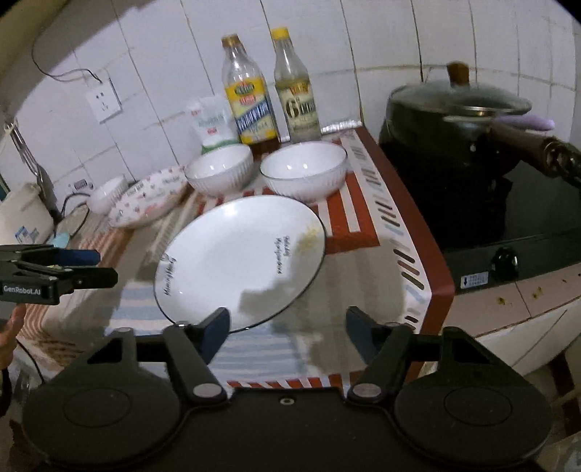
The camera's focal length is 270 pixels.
[request] The plate @ (251, 254) is how far from the camera, in cm?
[reply] 32.1
[request] Planning a pinch grasp on the plate @ (251, 254): how wide is it, in cm?
[reply] 19.8
[request] Can you tell how far the bowl @ (228, 171) is from the camera, in cm?
[reply] 38.4
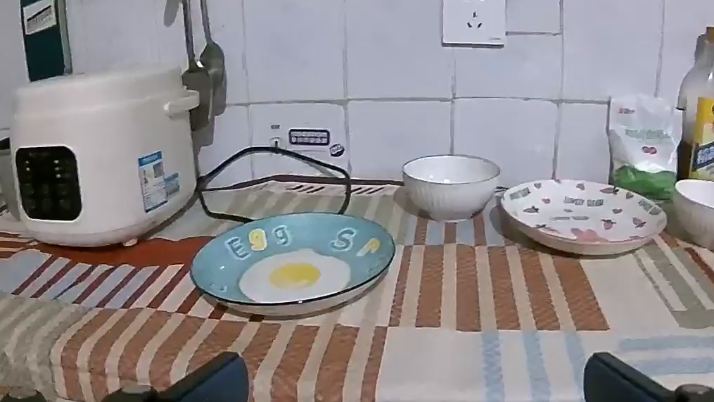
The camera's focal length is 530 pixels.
[request] The white plate @ (574, 217) is how far from the camera, in cm?
[reply] 63.4
[request] Planning a pinch grasp on the white bowl @ (449, 188): how wide is it, in cm?
[reply] 10.8
[request] Can you tell how far the white bowl @ (449, 188) is from the camera, in cm?
[reply] 59.3
